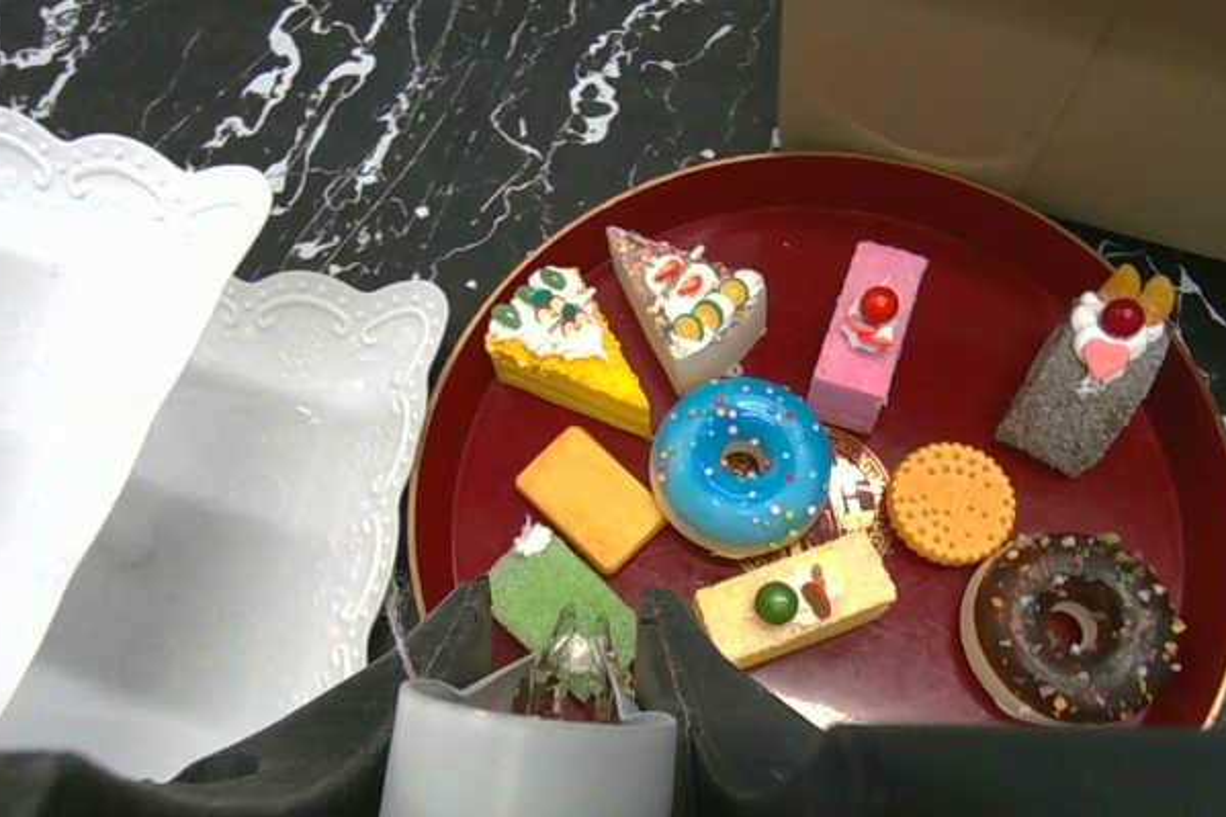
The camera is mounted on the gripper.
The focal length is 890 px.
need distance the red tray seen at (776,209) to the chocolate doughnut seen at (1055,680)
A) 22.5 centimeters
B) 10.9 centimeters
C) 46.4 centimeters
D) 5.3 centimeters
A) 22.5 centimeters
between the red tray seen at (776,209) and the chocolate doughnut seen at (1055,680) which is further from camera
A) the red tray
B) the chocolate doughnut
A) the red tray
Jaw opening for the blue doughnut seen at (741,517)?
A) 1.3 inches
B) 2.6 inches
B) 2.6 inches
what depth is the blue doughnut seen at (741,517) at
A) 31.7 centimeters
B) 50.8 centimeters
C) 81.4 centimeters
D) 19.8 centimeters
A) 31.7 centimeters
